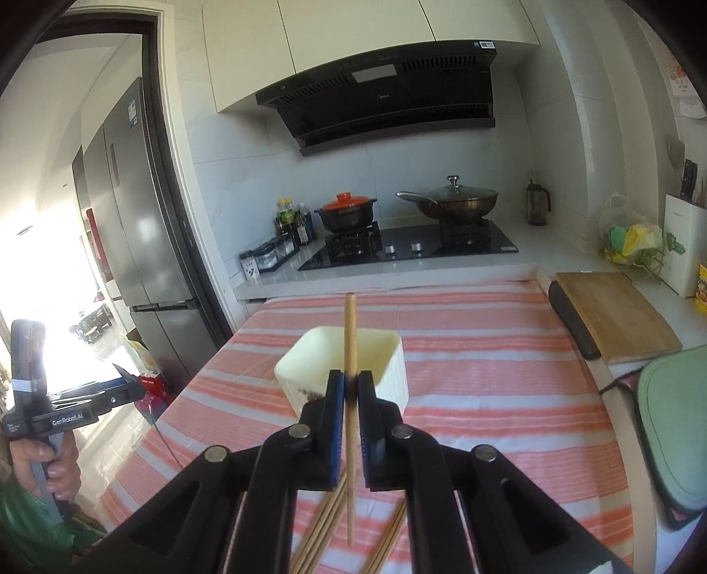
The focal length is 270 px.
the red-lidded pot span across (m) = 0.205
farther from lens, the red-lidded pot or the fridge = fridge
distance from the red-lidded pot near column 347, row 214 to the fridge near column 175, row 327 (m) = 0.981
